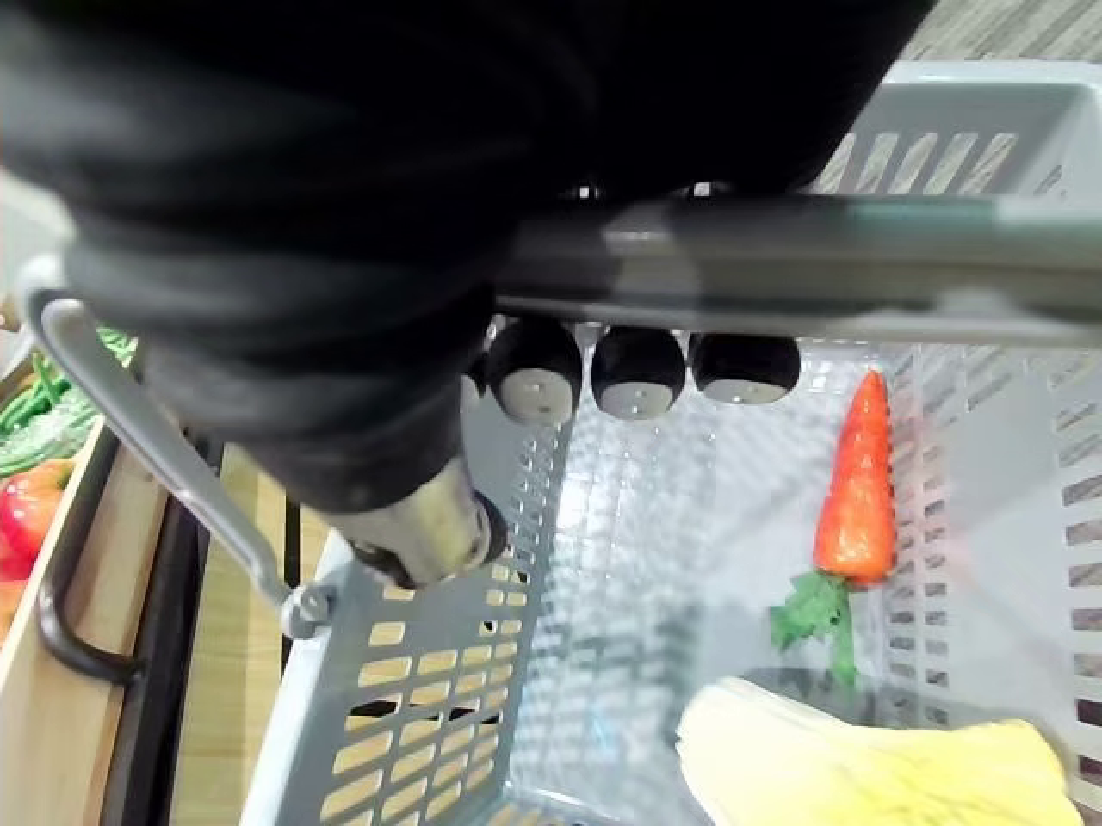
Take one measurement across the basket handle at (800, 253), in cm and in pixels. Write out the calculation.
Physical size ≈ 2.0 cm
Edges: (798, 335), (802, 194)
Size in the image = sqrt((802 - 798)^2 + (335 - 194)^2) = 141 px
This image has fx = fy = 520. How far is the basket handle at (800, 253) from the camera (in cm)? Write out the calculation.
Distance from the camera = focal length * physical size / size in the image = 520 * 2.0 / 141 = 7.4 cm
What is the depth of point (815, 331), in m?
0.080
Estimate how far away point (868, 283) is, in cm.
7.3
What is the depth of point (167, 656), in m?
0.381
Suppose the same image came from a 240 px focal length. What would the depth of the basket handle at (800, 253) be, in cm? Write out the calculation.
Distance from the camera = focal length * physical size / size in the image = 240 * 2.0 / 141 = 3.4 cm
